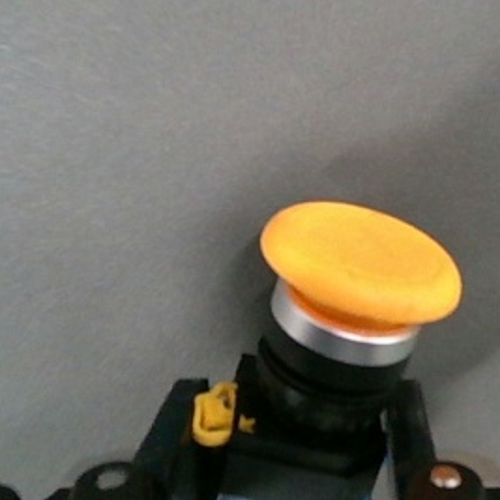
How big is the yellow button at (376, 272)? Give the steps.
Actual span ≈ 3.8 cm
Opposite edges: (263, 234), (457, 299)
Span in the image = √((457 − 263)² + (299 − 234)²) = 205 px
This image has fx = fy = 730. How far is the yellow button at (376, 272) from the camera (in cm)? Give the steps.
Distance from the camera = focal length × actual span / span in the image = 730 × 3.8 / 205 = 13.5 cm
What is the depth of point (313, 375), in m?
0.134
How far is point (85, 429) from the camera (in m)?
0.180
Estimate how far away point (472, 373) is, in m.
0.184
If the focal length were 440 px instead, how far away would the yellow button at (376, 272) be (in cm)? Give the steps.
Distance from the camera = focal length × actual span / span in the image = 440 × 3.8 / 205 = 8.2 cm
